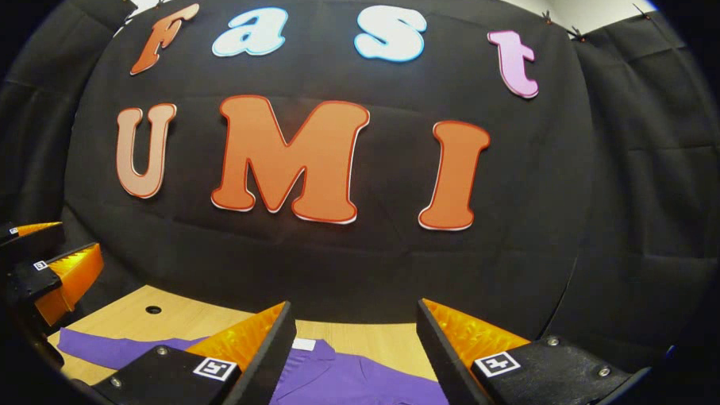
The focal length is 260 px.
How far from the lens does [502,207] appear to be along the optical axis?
2.061 feet

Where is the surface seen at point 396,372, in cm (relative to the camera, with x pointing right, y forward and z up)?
(9.1, 47.4, -45.8)

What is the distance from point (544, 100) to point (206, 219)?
1.076 meters

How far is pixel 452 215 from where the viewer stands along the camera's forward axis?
24.20 inches

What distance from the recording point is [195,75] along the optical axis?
0.511m

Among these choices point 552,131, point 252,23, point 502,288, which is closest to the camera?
point 252,23

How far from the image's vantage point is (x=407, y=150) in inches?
22.43

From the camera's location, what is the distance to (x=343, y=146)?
0.551m

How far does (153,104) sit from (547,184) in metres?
1.213

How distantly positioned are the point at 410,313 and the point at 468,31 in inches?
39.49

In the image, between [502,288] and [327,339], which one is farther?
[502,288]

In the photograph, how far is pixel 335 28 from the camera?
1.739 ft

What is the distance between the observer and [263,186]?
0.558 metres

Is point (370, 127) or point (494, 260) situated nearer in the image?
point (370, 127)

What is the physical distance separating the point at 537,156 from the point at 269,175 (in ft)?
2.413

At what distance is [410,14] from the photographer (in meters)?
0.543

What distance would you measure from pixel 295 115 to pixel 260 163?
0.147 m

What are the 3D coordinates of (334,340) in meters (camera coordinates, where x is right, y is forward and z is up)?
(-0.066, 0.613, -0.434)

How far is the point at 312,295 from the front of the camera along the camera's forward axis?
0.663 metres

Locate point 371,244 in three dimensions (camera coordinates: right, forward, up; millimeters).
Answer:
(28, 623, -119)

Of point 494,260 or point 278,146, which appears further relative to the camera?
point 494,260

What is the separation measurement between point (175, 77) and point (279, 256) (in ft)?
2.166

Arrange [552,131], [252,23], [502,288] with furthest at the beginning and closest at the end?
[502,288]
[552,131]
[252,23]
